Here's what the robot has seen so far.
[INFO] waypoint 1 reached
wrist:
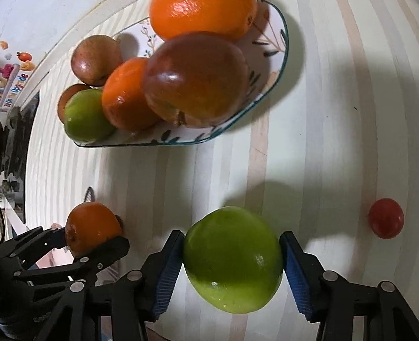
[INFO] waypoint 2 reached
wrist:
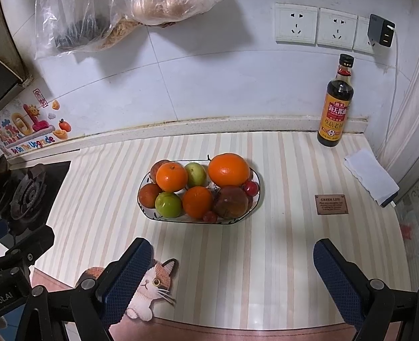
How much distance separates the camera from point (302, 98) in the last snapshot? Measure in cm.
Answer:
45.9
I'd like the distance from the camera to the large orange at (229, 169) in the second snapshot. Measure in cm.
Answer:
39.9
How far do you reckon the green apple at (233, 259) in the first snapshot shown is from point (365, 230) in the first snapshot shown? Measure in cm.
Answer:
9.5
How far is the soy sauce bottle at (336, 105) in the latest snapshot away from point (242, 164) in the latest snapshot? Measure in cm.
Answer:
25.2
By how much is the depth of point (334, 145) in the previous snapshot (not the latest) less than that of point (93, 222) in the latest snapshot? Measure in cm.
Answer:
35.2
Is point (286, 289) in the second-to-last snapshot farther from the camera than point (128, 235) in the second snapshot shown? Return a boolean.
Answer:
false
